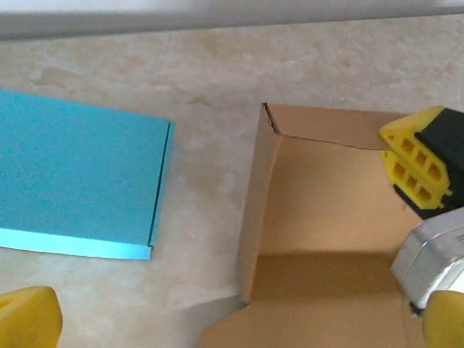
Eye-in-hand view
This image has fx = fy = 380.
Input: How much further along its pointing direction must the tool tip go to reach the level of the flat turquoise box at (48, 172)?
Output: About 0.211 meters.
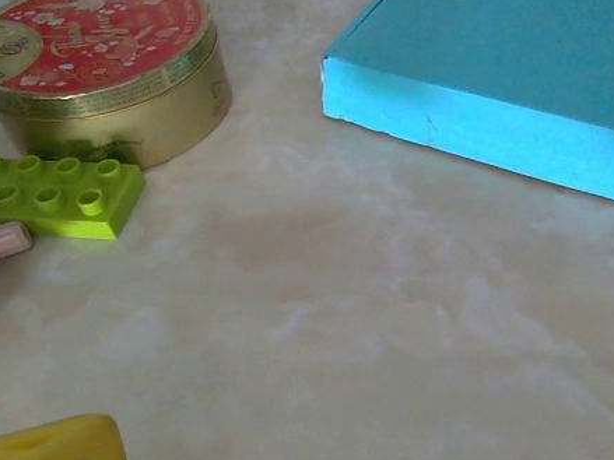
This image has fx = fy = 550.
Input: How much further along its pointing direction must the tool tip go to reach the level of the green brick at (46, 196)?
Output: About 0.120 meters.
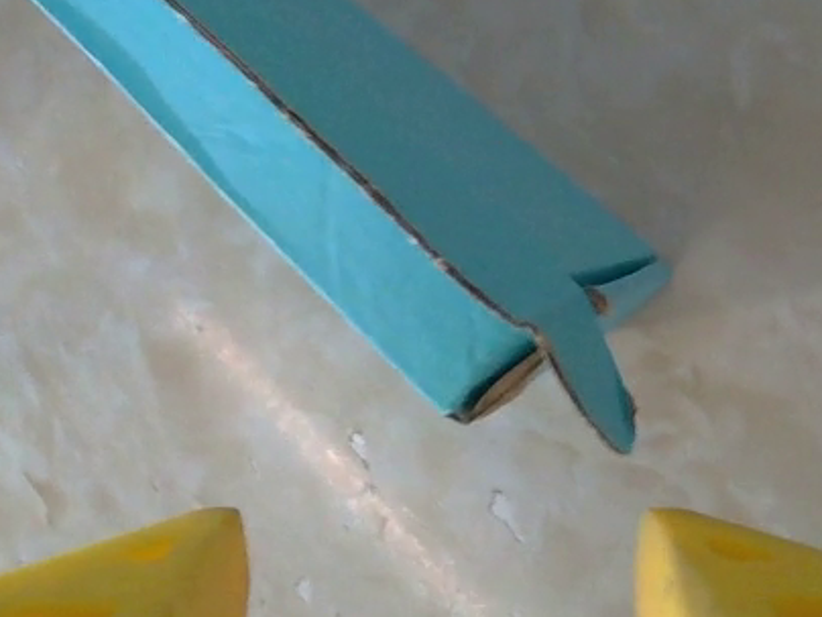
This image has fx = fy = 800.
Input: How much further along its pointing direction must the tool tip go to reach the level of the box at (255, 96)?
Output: About 0.055 meters.
